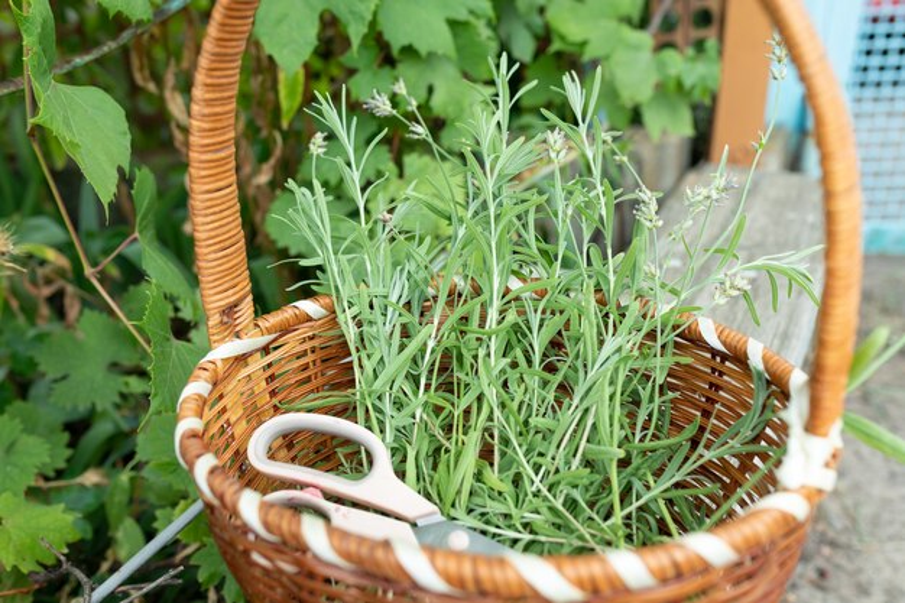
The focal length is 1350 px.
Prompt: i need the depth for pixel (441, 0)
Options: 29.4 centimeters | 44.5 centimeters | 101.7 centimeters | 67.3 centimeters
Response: 101.7 centimeters

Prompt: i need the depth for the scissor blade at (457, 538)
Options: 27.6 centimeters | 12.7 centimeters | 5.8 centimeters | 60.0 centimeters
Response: 60.0 centimeters

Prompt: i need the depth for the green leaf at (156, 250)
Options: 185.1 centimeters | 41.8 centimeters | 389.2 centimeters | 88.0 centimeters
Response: 88.0 centimeters

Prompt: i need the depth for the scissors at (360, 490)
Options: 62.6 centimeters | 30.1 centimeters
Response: 62.6 centimeters

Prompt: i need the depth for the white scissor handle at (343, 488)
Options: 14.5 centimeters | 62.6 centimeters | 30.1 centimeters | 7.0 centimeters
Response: 62.6 centimeters

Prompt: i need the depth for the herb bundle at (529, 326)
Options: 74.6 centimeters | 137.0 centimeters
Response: 74.6 centimeters

